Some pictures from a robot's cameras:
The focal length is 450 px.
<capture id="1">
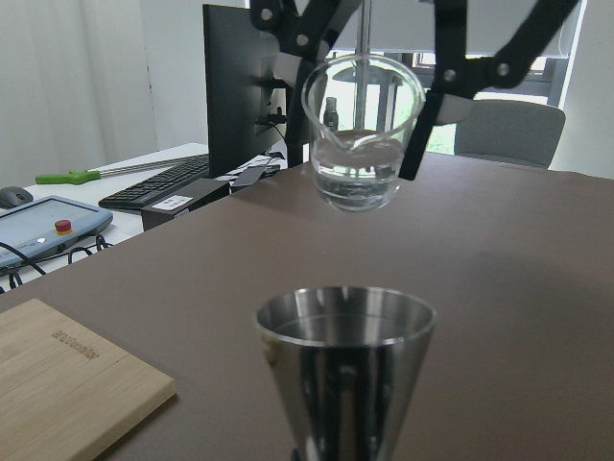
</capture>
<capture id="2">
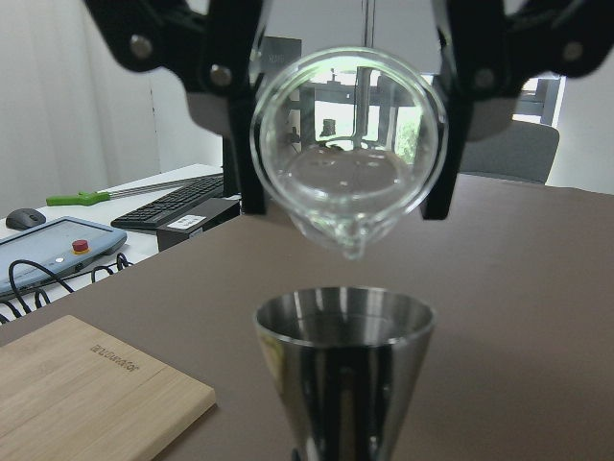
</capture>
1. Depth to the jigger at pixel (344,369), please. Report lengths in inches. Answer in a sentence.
The estimated depth of the jigger at pixel (344,369) from the camera is 4.2 inches.
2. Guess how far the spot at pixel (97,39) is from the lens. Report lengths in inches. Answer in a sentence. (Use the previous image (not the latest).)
The camera sees the spot at pixel (97,39) at a depth of 86.6 inches.
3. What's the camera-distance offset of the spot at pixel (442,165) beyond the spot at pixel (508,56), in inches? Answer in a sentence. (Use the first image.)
The additional distance from the camera to the spot at pixel (442,165), beyond the spot at pixel (508,56), is 36.4 inches.
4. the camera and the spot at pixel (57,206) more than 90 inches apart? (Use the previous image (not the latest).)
no
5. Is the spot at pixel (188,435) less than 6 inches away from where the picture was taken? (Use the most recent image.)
no
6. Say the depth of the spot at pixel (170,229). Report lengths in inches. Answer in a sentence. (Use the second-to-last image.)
The distance between the lens and the spot at pixel (170,229) is 29.2 inches.
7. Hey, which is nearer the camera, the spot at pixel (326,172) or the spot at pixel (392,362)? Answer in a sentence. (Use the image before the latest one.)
When the spot at pixel (326,172) and the spot at pixel (392,362) are compared by distance to the camera, the closer is the spot at pixel (392,362).
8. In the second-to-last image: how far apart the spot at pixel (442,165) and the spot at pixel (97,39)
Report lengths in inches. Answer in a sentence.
The actual distance between the spot at pixel (442,165) and the spot at pixel (97,39) is close to 75.6 inches.
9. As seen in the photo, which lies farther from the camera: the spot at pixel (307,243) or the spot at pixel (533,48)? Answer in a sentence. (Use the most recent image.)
Of the pair the spot at pixel (307,243) and the spot at pixel (533,48), the one farther out is the spot at pixel (307,243).
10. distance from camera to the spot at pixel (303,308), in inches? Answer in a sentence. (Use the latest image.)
The distance from the camera to the spot at pixel (303,308) is 5.5 inches.
